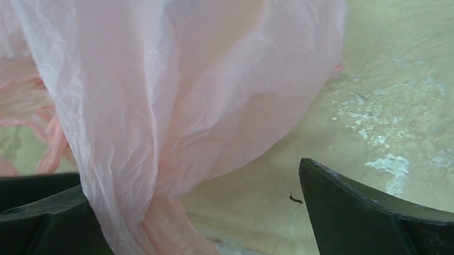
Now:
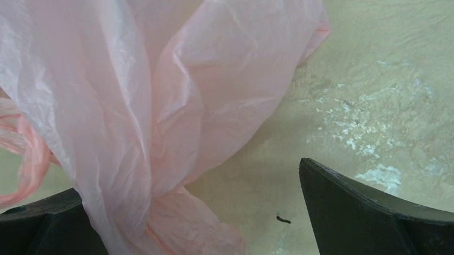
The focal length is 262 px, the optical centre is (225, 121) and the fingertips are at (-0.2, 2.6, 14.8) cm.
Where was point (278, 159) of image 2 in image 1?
[294, 143]
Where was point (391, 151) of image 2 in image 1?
[401, 142]
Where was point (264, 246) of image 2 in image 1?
[277, 222]
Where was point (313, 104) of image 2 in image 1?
[329, 96]
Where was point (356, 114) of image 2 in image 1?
[370, 106]
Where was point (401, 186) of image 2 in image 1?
[408, 175]
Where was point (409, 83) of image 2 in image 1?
[421, 80]
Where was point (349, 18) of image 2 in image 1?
[368, 18]
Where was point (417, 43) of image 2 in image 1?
[431, 43]
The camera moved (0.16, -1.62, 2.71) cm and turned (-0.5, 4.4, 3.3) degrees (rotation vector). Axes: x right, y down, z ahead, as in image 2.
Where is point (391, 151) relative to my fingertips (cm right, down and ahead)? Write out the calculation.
In image 1: (401, 142)
Lens distortion: small
With the camera's turn undone = (401, 142) rotated by (0.5, -4.4, -3.3) degrees = (374, 130)
Shift in y = 130 - 151 = -21 px
Pixels from centre = 130 - 121 = 9 px
Depth = (focal length * move down - pixels from centre * move ahead) / shift = (262 * (-1.62) - 9 * 2.71) / (-21) = (-424.44 - 24.39) / (-21) = -448.83 / (-21) = 21.4 cm
Right of the camera: about 13.8 cm
Down from the camera: about 2.5 cm
From the fingertips = (right, down, depth) - fingertips = (13.8, 2.5, 21.4) - (-0.2, 2.6, 14.8) = (14.0, -0.1, 6.6) cm
Would the fingertips close on that exact spot? no
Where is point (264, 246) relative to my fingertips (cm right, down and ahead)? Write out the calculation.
In image 1: (277, 222)
Lens distortion: small
With the camera's turn undone = (277, 222) rotated by (0.5, -4.4, -3.3) degrees = (262, 216)
Shift in y = 216 - 246 = -30 px
Pixels from centre = 216 - 121 = 95 px
Depth = (focal length * move down - pixels from centre * move ahead) / shift = (262 * (-1.62) - 95 * 2.71) / (-30) = (-424.44 - 257.45) / (-30) = -681.89 / (-30) = 22.7 cm
Right of the camera: about 3.4 cm
Down from the camera: about 11.0 cm
From the fingertips = (right, down, depth) - fingertips = (3.4, 11.0, 22.7) - (-0.2, 2.6, 14.8) = (3.6, 8.4, 7.9) cm
Would the fingertips close on that exact spot? no
